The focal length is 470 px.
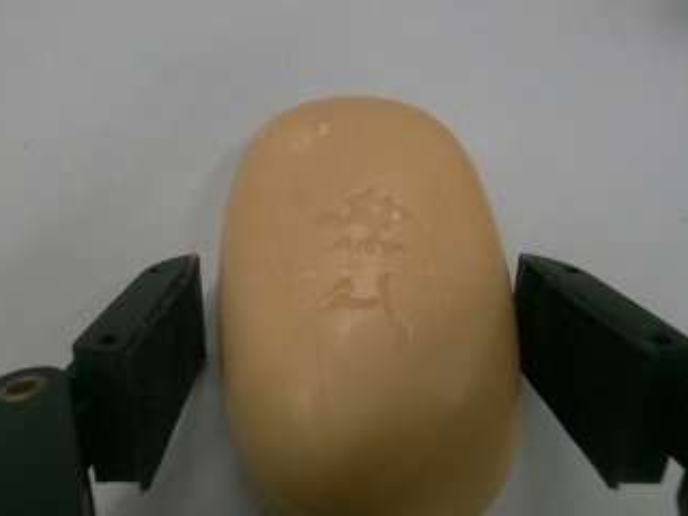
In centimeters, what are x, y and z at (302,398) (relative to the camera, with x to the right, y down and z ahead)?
(-0.7, 2.4, 7.9)

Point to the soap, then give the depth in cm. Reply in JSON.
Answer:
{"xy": [368, 312], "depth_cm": 8.3}

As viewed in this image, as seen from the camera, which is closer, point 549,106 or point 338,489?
point 338,489

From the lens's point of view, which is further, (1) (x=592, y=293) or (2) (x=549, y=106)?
(2) (x=549, y=106)

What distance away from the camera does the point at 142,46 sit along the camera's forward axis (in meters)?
0.13

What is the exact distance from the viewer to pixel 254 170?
0.326 feet

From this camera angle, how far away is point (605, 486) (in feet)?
0.33

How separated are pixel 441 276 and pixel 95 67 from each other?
11.5cm

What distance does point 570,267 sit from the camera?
0.09 metres

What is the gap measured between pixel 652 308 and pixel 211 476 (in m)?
0.11

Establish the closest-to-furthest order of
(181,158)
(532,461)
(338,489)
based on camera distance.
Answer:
(338,489) < (532,461) < (181,158)

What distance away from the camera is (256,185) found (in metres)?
0.10

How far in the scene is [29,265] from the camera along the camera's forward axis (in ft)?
0.35

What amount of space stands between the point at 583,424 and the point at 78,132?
133mm

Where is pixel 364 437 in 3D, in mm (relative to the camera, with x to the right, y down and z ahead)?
(3, 26, 68)

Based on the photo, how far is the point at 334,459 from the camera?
0.07 m

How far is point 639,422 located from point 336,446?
42 millimetres

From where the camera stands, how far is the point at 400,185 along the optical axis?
9.3 centimetres
